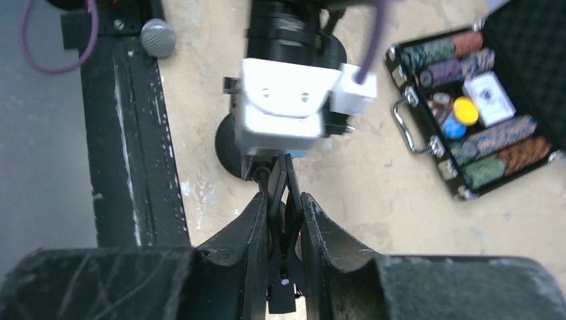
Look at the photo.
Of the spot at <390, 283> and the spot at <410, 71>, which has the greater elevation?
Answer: spot at <390, 283>
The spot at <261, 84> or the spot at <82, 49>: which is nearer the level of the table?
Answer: spot at <82, 49>
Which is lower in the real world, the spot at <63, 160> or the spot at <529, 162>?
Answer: spot at <63, 160>
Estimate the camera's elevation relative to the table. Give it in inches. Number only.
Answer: 17.0
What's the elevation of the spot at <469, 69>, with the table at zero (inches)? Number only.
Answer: 1.6
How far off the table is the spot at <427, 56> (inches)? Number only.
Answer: 1.7
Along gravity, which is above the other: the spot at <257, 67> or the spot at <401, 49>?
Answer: spot at <257, 67>
